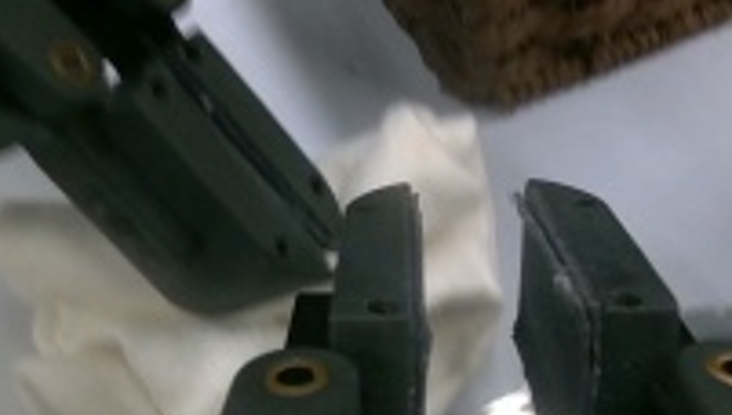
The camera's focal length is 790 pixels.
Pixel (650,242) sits 6.3 in from the camera.
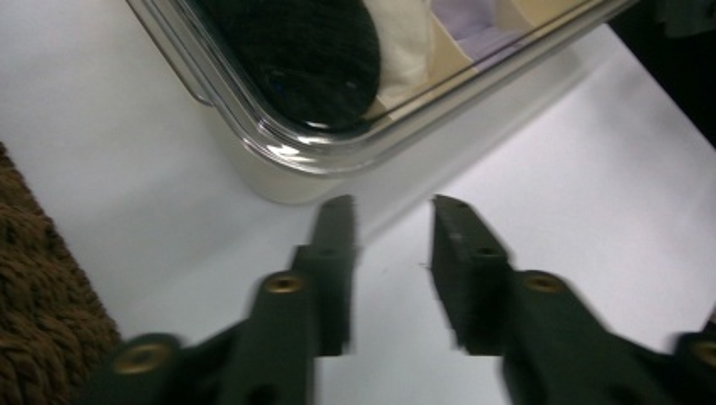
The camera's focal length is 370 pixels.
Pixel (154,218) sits 6.1 in from the camera.
